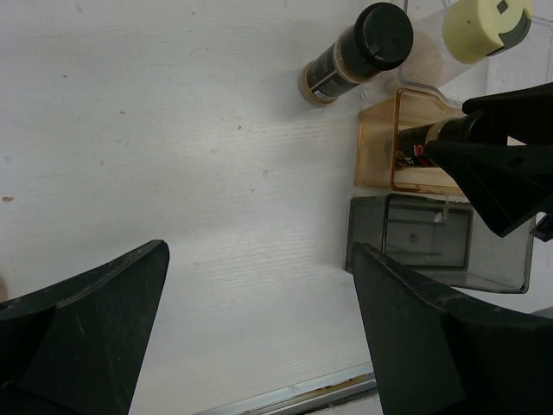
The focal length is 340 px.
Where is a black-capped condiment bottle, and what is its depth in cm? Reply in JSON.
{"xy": [373, 47], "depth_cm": 20.8}
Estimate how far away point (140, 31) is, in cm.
26.7
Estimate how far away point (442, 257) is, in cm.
35.9
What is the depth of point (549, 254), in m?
0.403
